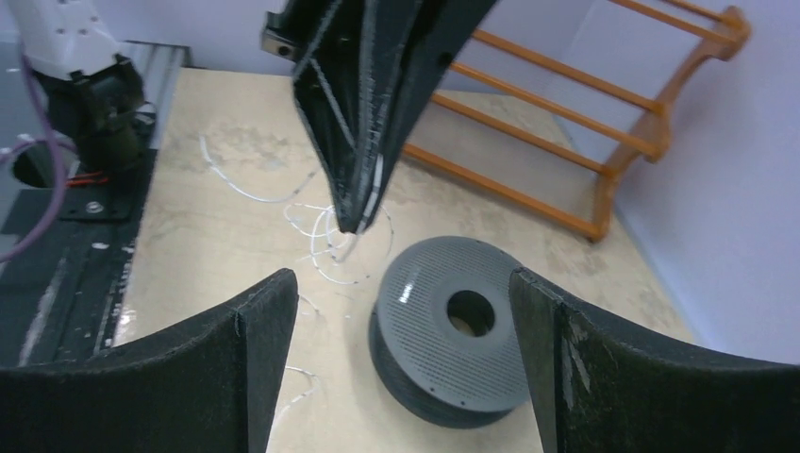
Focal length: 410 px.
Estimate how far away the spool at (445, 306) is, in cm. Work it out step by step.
Physical size: about 20.1 cm
Edges: (441, 237), (452, 426)
Apparent size = sqrt((452 - 441)^2 + (426 - 237)^2) = 189 px
Distance from the camera = focal length * physical size / apparent size = 410 * 20.1 / 189 = 43.6 cm
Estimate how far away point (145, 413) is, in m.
0.063
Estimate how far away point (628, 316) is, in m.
0.559
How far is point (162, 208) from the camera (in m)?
0.503
